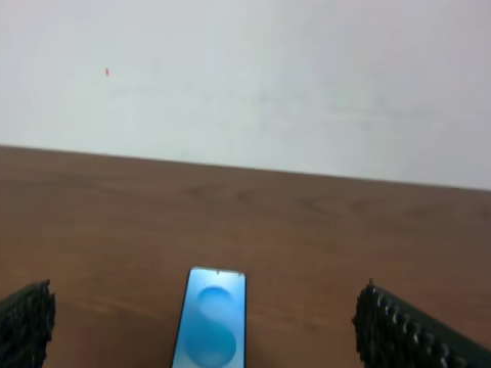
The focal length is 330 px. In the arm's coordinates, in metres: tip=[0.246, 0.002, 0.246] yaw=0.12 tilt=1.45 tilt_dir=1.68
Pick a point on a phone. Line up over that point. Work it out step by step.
Phone: at (211, 337)
Where the gripper would land: below the image
Error right in the image ≈ 0.025 m
Error up in the image ≈ 0.146 m
Image right, in the arm's axes = (cos(yaw), sin(yaw)) = (cos(0.12), sin(0.12)) = (0.993, 0.120)
Image up, in the arm's axes = (-sin(yaw), cos(yaw)) = (-0.120, 0.993)
Move = error right × image right + error up × image up = 0.025 × (0.993, 0.120) + 0.146 × (-0.120, 0.993) = (0.007, 0.148) m
Goal = tip + move = (0.246, 0.002) + (0.007, 0.148) = (0.253, 0.150) m
Distance to move = √(0.007² + 0.148²) = 0.148 m
Already lined up (within 0.02 m)? 0.148 ≥ 0.02, so no
